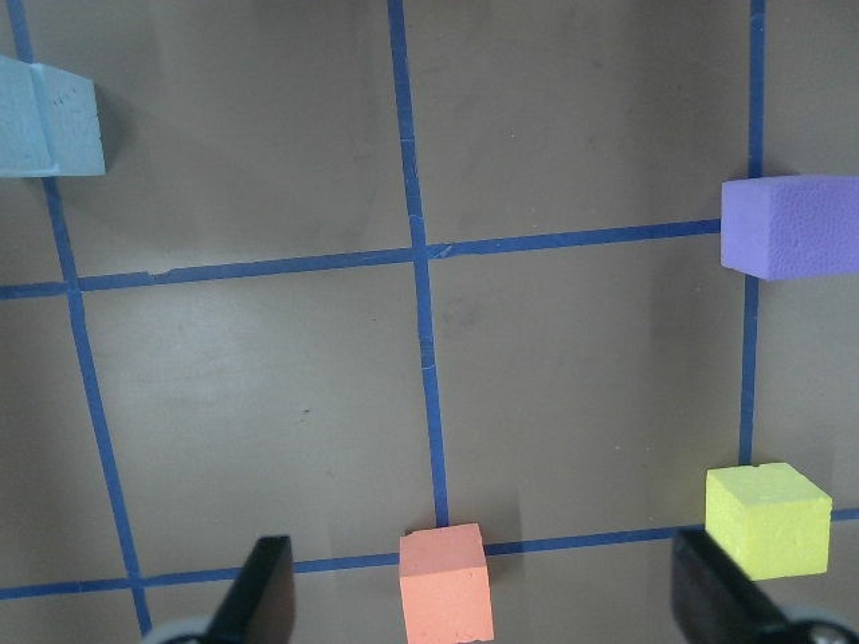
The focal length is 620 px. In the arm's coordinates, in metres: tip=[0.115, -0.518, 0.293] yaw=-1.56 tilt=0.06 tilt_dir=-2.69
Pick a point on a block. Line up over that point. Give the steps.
Block: pixel (768, 513)
Where the gripper would land: (439, 336)
Offset right in the picture ~ 0.220 m
Offset up in the picture ~ -0.118 m
Picture right, in the arm's axes = (cos(yaw), sin(yaw)) = (cos(-1.56), sin(-1.56)) = (0.011, -1.000)
Picture up, in the arm's axes = (-sin(yaw), cos(yaw)) = (1.000, 0.011)
Move = offset right * picture right + offset up * picture up = 0.220 * (0.011, -1.000) + (-0.118) * (1.000, 0.011) = (-0.116, -0.221) m
New position = tip + move = (0.115, -0.518) + (-0.116, -0.221) = (-0.001, -0.739) m
Distance to move = sqrt((-0.116)**2 + (-0.221)**2) = 0.250 m
Already lined up (within 0.02 m)? 0.250 >= 0.02, so no
